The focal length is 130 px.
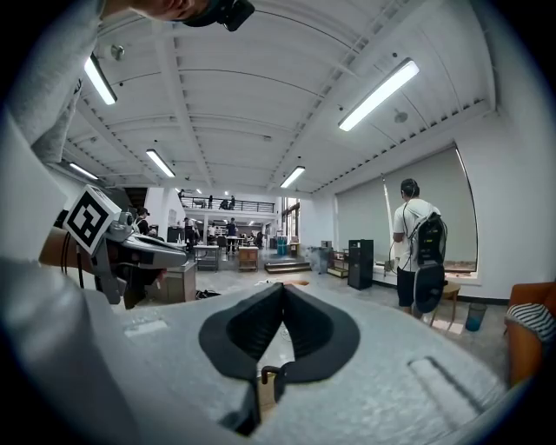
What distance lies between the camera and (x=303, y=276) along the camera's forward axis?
346.4 cm

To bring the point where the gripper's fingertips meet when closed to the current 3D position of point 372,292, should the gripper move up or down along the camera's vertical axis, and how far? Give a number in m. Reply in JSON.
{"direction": "down", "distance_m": 1.397}

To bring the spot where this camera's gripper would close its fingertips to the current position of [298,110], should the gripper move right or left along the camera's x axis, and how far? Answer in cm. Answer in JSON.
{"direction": "right", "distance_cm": 25.4}

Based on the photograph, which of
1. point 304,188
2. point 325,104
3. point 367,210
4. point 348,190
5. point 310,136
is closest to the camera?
point 325,104

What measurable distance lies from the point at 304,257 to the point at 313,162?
145.66 inches

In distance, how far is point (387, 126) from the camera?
157.6 centimetres

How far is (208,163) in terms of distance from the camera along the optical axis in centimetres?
290.6

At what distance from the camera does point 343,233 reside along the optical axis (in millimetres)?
3804

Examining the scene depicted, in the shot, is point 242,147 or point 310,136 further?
point 242,147

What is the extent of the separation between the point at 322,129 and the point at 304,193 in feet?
10.140

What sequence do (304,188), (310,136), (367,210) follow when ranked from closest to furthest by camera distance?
1. (310,136)
2. (367,210)
3. (304,188)

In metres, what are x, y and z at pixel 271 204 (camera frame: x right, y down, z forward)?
(-0.459, -0.654, 6.047)

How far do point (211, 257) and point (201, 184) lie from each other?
96.02 inches

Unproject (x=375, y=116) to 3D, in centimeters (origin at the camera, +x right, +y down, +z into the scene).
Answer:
(145.7, -158.7, 144.5)

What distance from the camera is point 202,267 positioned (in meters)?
3.613

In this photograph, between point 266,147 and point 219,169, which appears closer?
point 266,147

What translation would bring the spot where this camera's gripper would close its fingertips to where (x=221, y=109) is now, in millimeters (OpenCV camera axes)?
(-868, -1632, 1371)

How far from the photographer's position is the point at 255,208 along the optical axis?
586.0cm

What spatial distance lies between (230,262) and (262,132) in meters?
3.839

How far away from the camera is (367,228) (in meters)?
3.043

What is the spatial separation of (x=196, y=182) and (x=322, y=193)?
4.353 m

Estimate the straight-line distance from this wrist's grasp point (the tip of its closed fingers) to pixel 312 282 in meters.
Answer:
3.361

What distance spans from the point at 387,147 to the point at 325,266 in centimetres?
348.6

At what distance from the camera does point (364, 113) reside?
113.5 centimetres

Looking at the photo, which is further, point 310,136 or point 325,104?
point 310,136

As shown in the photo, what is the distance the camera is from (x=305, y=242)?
5620 mm

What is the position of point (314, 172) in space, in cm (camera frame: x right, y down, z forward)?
(93.0, -128.1, 345.9)
